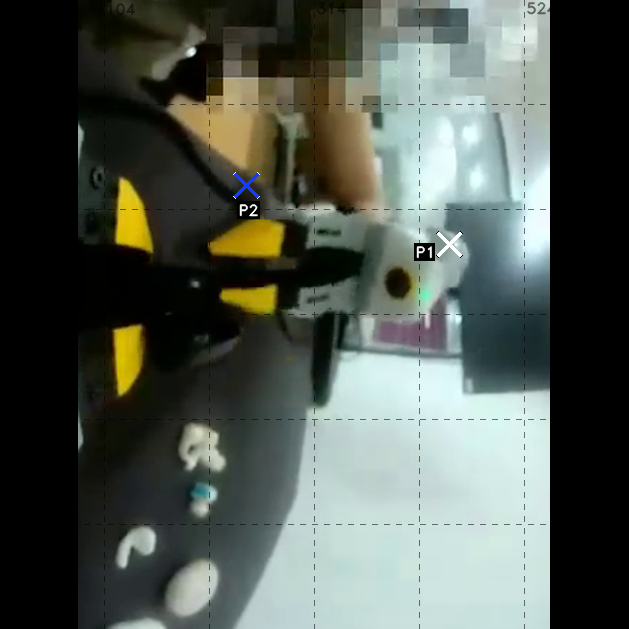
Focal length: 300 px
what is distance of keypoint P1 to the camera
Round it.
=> 0.21 m
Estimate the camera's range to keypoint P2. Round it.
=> 0.23 m
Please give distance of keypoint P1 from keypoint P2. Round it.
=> 0.18 m
